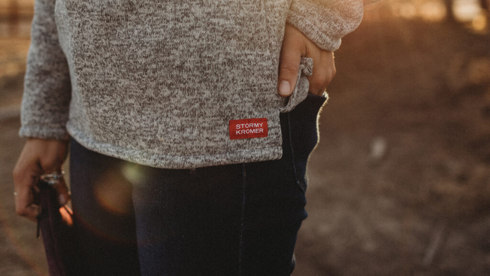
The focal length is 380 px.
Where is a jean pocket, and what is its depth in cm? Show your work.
Location: (304, 133)
Edges: (299, 186), (309, 93)
Span in pixels = sqrt((309 - 299)^2 + (186 - 93)^2) = 94 px
Actual span: about 14.9 cm
Distance = focal length * actual span / span in pixels = 380 * 14.9 / 94 = 60.2 cm
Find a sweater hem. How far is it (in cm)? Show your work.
Location: (177, 158)
Edges: (72, 136), (279, 158)
Span in pixels = sqrt((279 - 72)^2 + (158 - 136)^2) = 208 px
Actual span: about 30.1 cm
Distance = focal length * actual span / span in pixels = 380 * 30.1 / 208 = 55.0 cm
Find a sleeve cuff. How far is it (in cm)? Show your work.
Location: (312, 32)
Edges: (287, 14), (337, 49)
Span in pixels = sqrt((337 - 287)^2 + (49 - 14)^2) = 61 px
Actual span: about 9.2 cm
Distance = focal length * actual span / span in pixels = 380 * 9.2 / 61 = 57.3 cm
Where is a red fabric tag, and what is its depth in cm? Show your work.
Location: (248, 128)
Edges: (229, 130), (266, 126)
Span in pixels = sqrt((266 - 229)^2 + (130 - 126)^2) = 37 px
Actual span: about 5.3 cm
Distance = focal length * actual span / span in pixels = 380 * 5.3 / 37 = 54.4 cm
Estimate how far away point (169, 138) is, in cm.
54.2
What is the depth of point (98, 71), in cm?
56.2
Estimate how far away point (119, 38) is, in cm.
53.8
